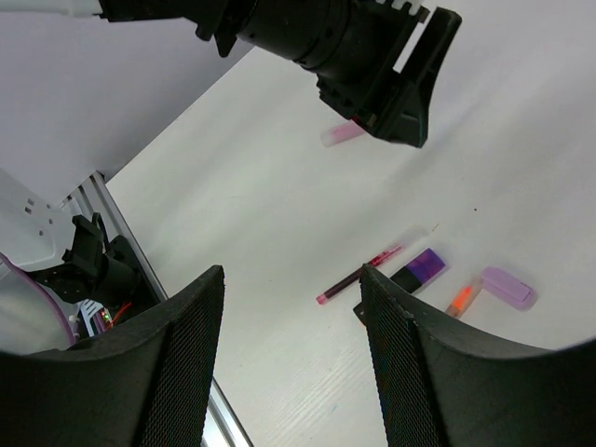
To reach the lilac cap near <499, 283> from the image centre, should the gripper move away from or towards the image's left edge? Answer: away from
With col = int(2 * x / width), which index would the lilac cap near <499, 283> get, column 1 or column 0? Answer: column 1
